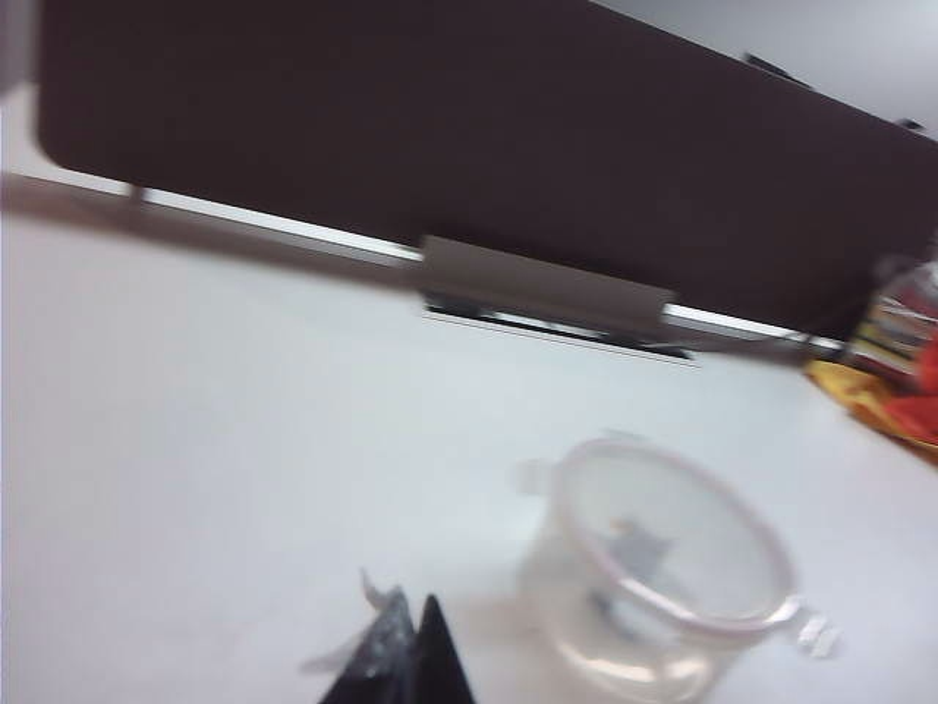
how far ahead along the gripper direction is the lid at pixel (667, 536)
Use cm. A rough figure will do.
Approximately 25 centimeters.

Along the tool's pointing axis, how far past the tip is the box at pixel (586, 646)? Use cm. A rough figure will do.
Approximately 21 centimeters.

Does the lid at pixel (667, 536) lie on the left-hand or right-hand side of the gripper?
Right.

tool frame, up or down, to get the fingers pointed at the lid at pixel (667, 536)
Down.

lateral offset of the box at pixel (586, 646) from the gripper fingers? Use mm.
Right: 72 millimeters.

